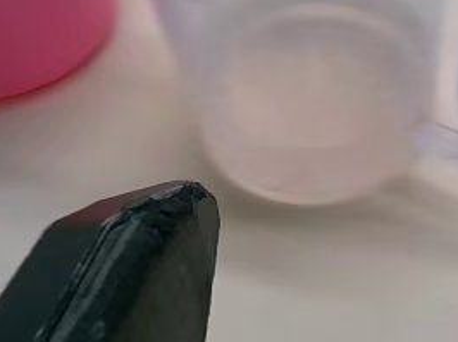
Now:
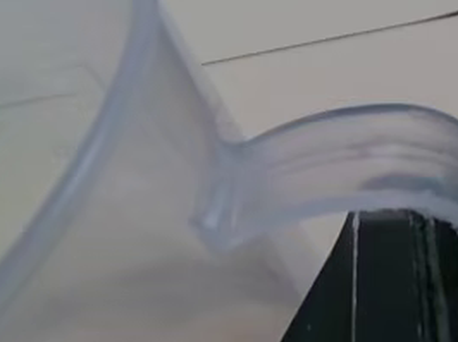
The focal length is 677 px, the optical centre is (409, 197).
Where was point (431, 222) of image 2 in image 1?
moved
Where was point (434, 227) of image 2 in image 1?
moved
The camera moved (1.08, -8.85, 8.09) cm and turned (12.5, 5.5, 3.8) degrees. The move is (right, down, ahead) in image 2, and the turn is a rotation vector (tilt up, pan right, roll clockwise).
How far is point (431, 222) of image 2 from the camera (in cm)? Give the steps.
In image 1: it moved, so can't triangulate
Estimated depth ≈ 7.1 cm
